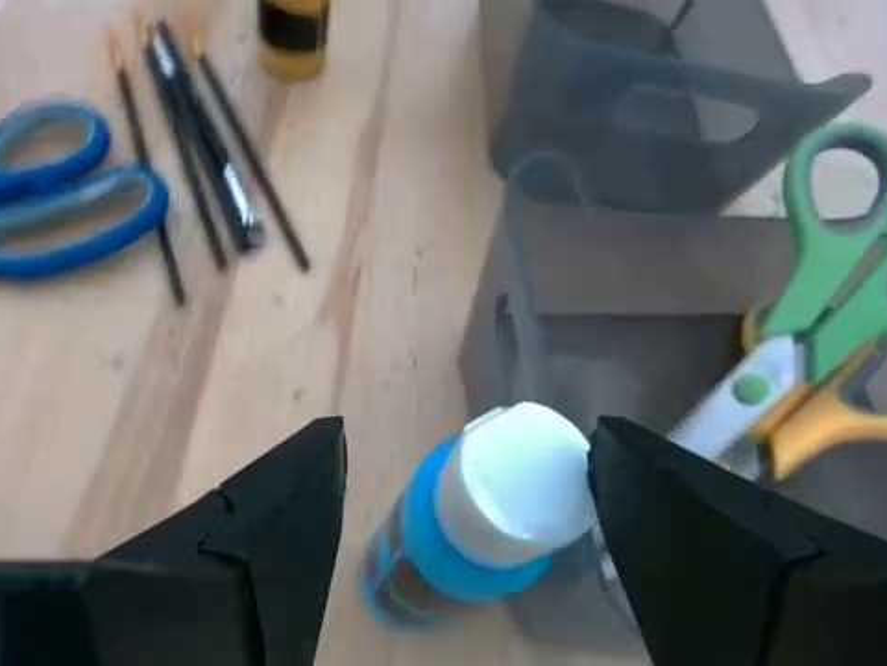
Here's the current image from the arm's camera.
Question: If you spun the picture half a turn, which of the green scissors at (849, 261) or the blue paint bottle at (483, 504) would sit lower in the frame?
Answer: the green scissors

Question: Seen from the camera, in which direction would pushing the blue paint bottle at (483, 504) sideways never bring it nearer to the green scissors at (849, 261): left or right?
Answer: left

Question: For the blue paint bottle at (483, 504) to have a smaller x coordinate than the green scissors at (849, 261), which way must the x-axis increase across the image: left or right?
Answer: right

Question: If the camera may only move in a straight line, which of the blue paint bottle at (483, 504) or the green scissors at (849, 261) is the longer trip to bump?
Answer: the green scissors

